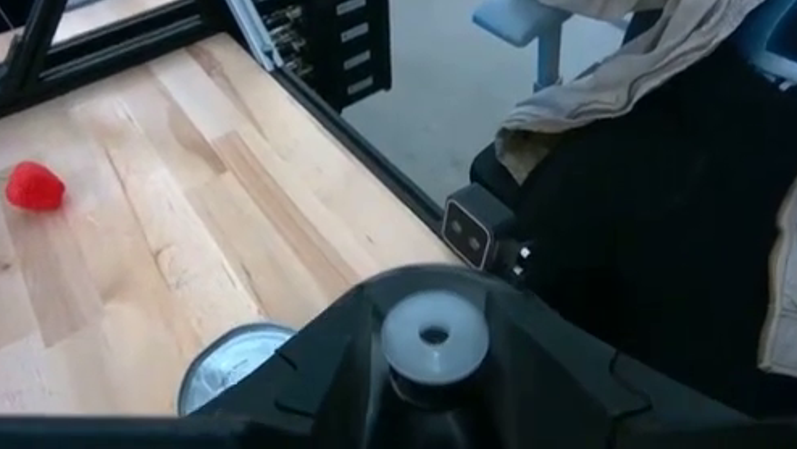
Operator: What translation, sideways and vertical only, points the jaws at the can? Give it in cm.
Robot: 10.1 left and 13.2 down
Operator: Report the distance the can lies ahead of the fingertips along the gripper's heading. Give it in cm.
Robot: 17.0
